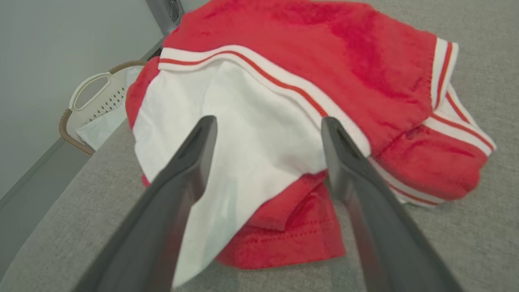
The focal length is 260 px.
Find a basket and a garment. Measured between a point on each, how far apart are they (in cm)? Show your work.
Basket: pixel (91, 98), depth ≈ 58.8 cm
Garment: pixel (346, 61), depth ≈ 15.9 cm
Gap across the image ≈ 44.1 cm
Depth gap = 58.8 - 15.9 = 42.9 cm
Distance = sqrt(gap across the image^2 + depth gap^2) = sqrt(44.1^2 + 42.9^2) = 61.5 cm
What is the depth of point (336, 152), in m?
0.085
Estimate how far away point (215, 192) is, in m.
0.129
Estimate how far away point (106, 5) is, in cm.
59.7
